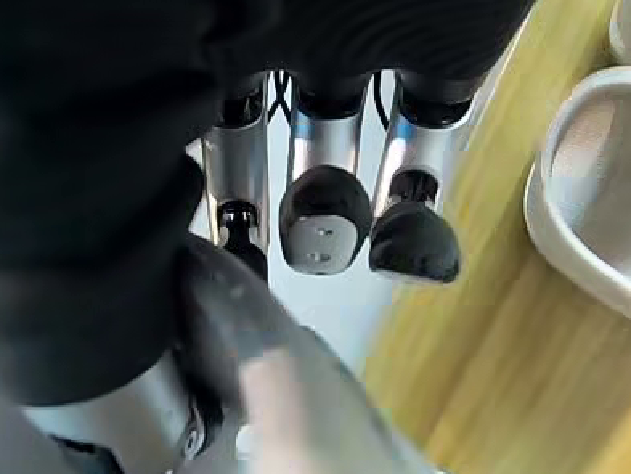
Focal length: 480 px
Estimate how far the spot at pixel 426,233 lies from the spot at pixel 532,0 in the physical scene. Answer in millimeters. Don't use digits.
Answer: sixty-two millimetres
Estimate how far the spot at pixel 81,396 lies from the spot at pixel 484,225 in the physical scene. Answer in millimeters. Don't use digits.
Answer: three hundred forty millimetres
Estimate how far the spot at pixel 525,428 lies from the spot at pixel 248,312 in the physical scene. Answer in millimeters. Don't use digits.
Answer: two hundred sixty-four millimetres
